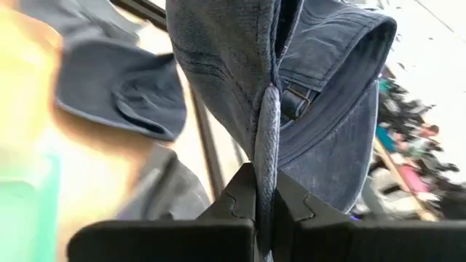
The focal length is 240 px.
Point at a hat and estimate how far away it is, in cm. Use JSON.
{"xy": [119, 86], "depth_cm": 40.1}
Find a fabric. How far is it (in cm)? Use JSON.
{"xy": [84, 19], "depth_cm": 41.3}
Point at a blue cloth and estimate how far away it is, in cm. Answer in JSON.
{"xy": [274, 55], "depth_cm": 8.4}
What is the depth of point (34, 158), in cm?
24.8
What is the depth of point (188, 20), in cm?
10.3
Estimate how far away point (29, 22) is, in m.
0.30
